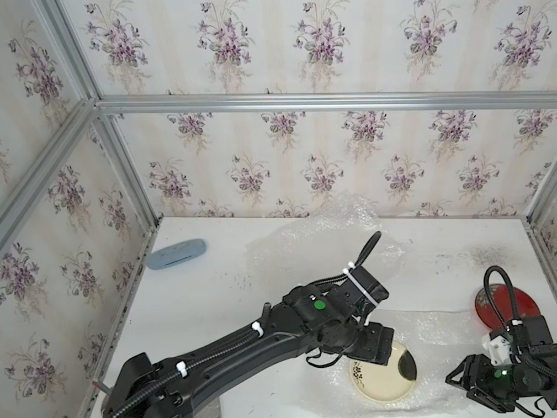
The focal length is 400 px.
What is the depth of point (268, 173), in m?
1.144
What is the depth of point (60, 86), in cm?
85.3
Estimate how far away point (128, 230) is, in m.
1.136
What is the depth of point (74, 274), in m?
0.909
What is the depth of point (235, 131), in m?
1.051
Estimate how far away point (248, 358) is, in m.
0.475
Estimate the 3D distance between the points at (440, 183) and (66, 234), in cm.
96.2
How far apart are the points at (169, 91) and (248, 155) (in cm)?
24.2
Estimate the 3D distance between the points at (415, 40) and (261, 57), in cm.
34.7
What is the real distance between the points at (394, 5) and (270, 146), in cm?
44.4
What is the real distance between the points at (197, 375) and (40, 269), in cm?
57.1
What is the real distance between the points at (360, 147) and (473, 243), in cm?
43.0
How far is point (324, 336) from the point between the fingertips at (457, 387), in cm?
40.4
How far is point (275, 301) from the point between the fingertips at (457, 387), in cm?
47.7
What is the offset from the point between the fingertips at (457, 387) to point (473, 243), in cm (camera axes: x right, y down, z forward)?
16.0, -30.1, 36.4
